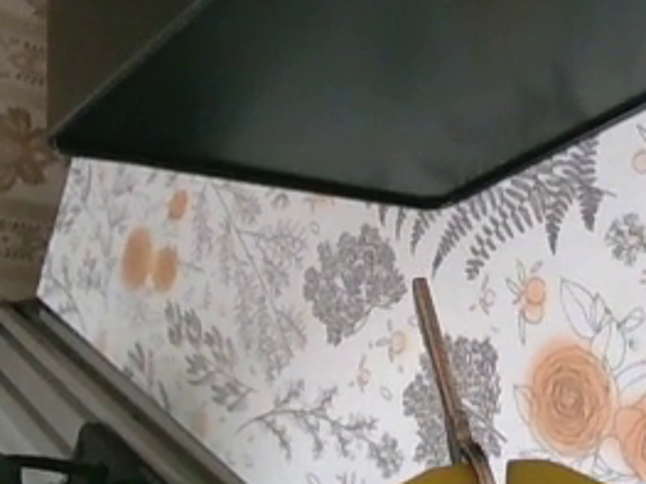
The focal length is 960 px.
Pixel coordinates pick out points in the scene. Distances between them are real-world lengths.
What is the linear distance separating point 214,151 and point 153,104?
3.9cm

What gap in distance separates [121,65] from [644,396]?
200 millimetres

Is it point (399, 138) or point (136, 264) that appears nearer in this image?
point (399, 138)

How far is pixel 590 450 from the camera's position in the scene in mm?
337

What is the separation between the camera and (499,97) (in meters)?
0.31

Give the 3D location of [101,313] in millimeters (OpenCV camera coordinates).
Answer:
(-143, 45, 671)

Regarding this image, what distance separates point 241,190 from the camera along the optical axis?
0.55m

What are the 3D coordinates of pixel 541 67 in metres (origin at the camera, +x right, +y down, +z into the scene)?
(0.069, -0.055, 0.295)

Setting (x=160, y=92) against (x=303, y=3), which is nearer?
(x=303, y=3)

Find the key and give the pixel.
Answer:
(448, 382)

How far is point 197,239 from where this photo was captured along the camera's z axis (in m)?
0.58

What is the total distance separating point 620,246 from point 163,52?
0.17 metres

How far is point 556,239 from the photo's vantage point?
362 mm

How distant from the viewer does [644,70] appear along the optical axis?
307mm

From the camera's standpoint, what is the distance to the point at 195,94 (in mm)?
286

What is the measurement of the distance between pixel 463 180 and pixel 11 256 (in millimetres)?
534

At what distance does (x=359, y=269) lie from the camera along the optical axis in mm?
457
